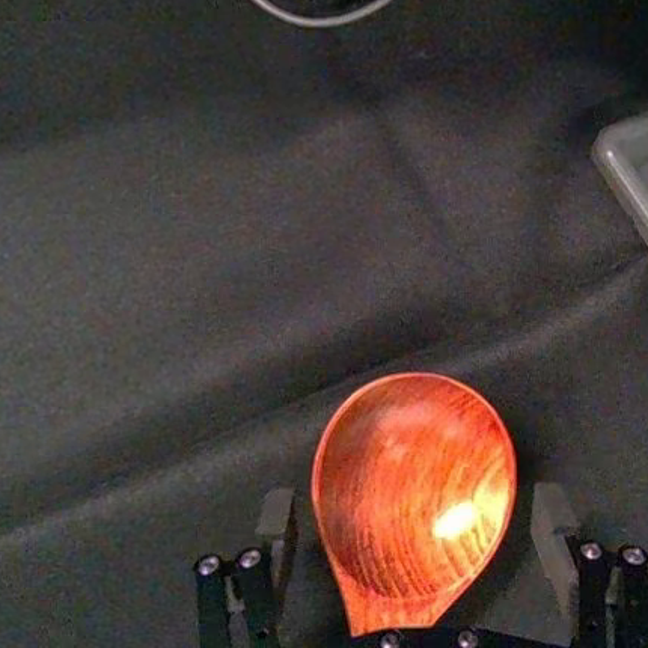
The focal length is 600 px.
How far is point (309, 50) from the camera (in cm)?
27.7
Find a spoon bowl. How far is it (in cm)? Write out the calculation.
Position in the image: (413, 492)
Edge pixels: (314, 514), (517, 485)
Apparent size = sqrt((517 - 314)**2 + (514 - 485)**2) = 205 px
True size ~ 6.3 cm
Distance from the camera = focal length * true size / apparent size = 600 * 6.3 / 205 = 18.4 cm
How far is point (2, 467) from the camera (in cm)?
21.0
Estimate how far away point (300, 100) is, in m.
0.267
